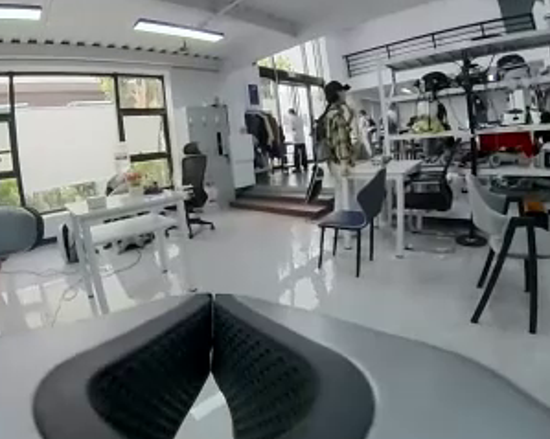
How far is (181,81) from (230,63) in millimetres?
1075

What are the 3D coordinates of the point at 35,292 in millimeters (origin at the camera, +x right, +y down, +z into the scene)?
(-2069, 770, 1940)

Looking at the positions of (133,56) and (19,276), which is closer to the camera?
(19,276)

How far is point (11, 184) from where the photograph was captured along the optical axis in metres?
2.878

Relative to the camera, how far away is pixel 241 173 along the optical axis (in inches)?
206.04

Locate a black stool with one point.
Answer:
[514, 247]

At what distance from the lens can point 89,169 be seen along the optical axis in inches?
146.06

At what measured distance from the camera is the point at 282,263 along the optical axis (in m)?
2.632

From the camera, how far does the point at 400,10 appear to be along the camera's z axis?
2.878 m

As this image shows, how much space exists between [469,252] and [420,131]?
136.1cm

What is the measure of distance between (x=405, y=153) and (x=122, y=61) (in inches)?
176.77

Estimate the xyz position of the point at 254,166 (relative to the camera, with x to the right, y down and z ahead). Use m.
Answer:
(-0.398, -1.080, 5.586)

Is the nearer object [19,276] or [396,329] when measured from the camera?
[396,329]

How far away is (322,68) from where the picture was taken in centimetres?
534.4

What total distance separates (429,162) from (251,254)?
215.8 cm

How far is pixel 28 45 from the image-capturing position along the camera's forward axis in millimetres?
2342

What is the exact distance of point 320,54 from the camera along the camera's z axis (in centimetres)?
529.1

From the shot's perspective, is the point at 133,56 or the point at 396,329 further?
the point at 133,56
